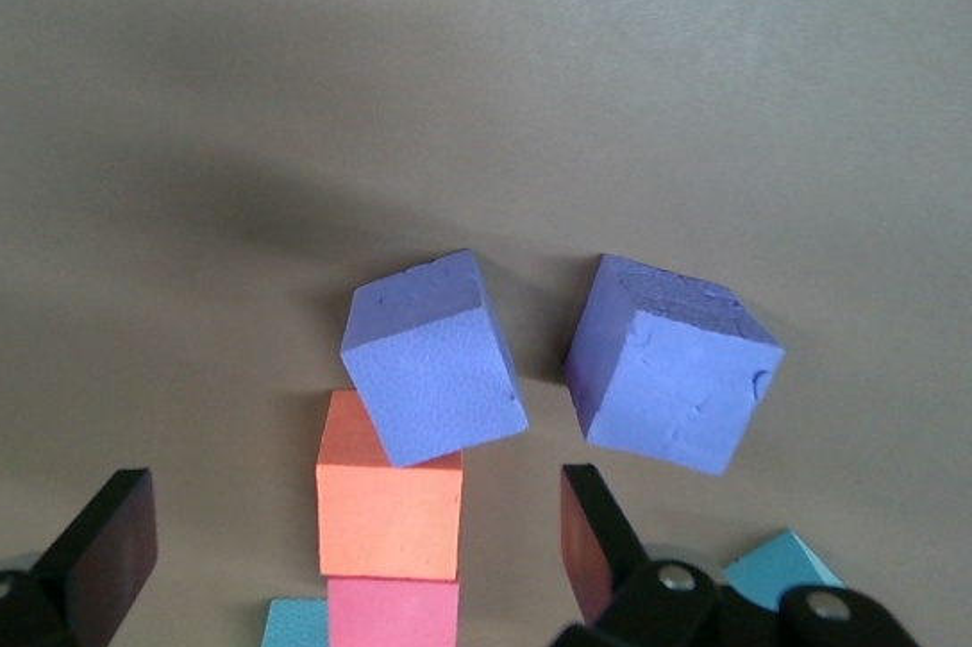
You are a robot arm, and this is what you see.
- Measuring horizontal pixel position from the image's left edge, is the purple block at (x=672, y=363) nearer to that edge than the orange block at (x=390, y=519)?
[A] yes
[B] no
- [B]
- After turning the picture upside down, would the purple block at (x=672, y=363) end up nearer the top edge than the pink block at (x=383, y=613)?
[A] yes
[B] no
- [B]
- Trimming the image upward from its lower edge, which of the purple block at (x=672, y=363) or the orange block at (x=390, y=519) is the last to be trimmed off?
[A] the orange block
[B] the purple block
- [B]
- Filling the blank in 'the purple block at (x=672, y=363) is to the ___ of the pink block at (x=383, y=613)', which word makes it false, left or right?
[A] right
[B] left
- [B]
